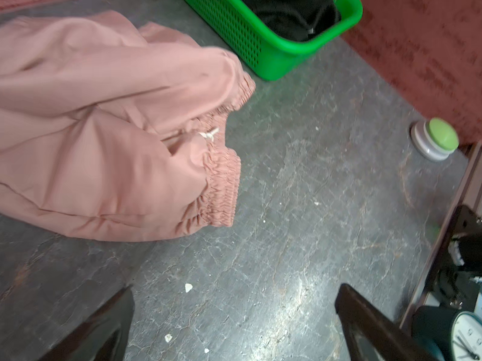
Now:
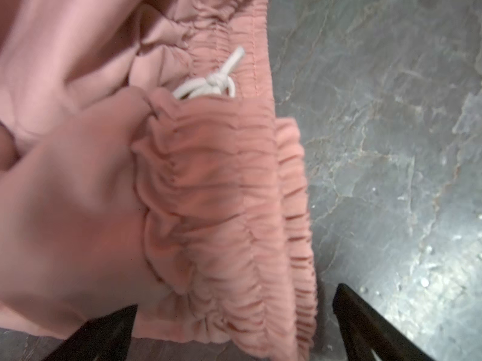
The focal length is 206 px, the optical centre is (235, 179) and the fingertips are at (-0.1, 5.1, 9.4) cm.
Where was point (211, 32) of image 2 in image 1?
[208, 118]
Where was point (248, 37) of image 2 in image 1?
[219, 123]
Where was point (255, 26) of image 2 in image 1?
[222, 120]
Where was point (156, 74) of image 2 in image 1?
[192, 127]
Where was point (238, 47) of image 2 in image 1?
[217, 126]
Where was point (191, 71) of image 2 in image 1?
[199, 128]
